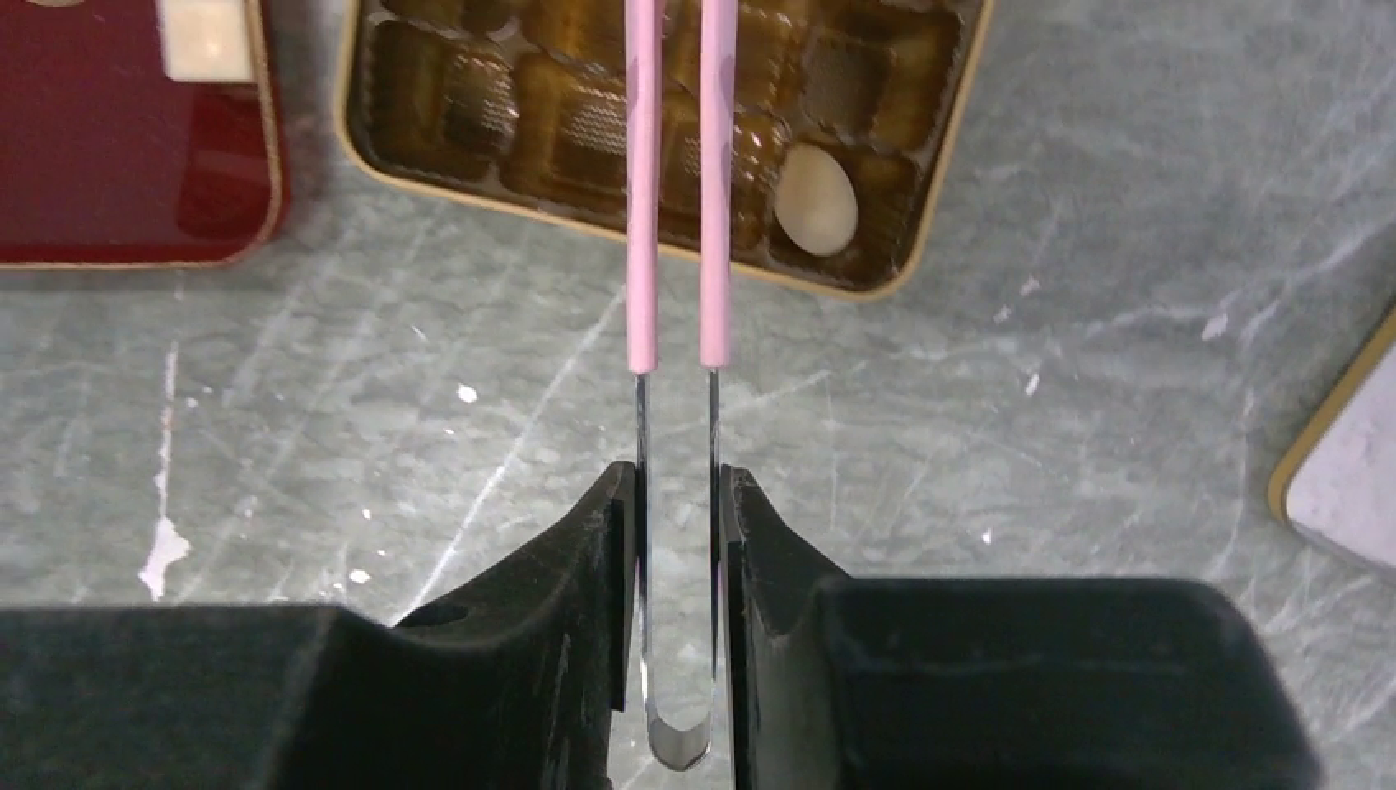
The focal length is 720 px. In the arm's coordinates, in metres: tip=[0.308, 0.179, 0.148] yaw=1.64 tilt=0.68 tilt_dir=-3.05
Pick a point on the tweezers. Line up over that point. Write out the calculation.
Tweezers: at (642, 333)
Where the gripper would land: (706, 373)
Error right in the image ≈ -0.007 m
Error up in the image ≈ 0.033 m
Image right, in the arm's axes = (cos(yaw), sin(yaw)) = (cos(1.64), sin(1.64)) = (-0.069, 0.998)
Image up, in the arm's axes = (-sin(yaw), cos(yaw)) = (-0.998, -0.069)
Move = error right · image right + error up · image up = -0.007 · (-0.069, 0.998) + 0.033 · (-0.998, -0.069) = (-0.032, -0.009) m
New position = tip + move = (0.308, 0.179) + (-0.032, -0.009) = (0.276, 0.170) m
Distance to move = √((-0.032)² + (-0.009)²) = 0.033 m
Lined up already (within 0.02 m)? 0.033 ≥ 0.02, so no
